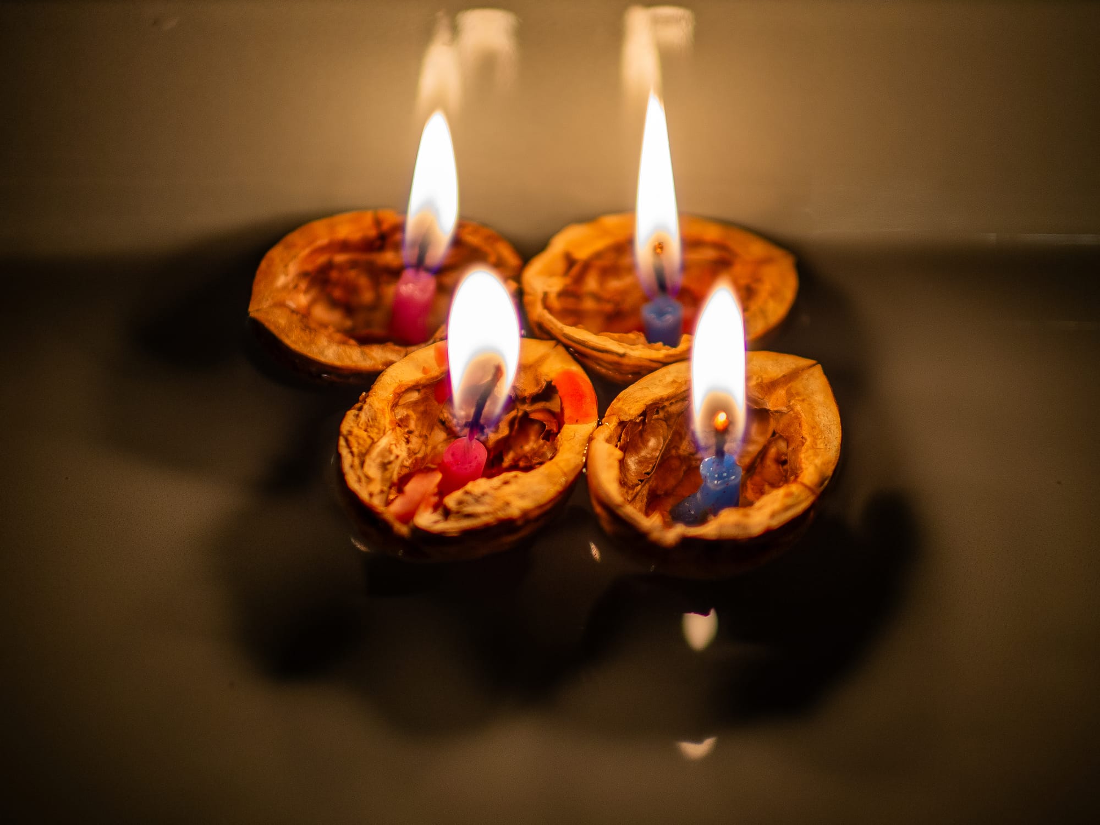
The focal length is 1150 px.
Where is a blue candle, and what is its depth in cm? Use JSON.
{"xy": [711, 490], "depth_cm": 13.9}
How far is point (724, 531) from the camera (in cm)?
13.1
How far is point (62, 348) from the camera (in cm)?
16.7
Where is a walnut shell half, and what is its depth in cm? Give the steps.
Position in the image: (615, 296)
Opposite edges: (524, 304), (795, 274)
Apparent size = √((795 − 524)² + (304 − 274)²) = 273 px
Actual size ≈ 4.1 cm
Distance = focal length × actual size ÷ apparent size = 1150 × 4.1 ÷ 273 = 17.3 cm
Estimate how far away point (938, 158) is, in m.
0.184
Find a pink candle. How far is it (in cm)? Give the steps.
Position in the image: (411, 306)
Opposite edges: (405, 343), (419, 268)
Apparent size = √((419 − 405)² + (343 − 268)²) = 76 px
Actual size ≈ 1.1 cm
Distance = focal length × actual size ÷ apparent size = 1150 × 1.1 ÷ 76 = 16.6 cm
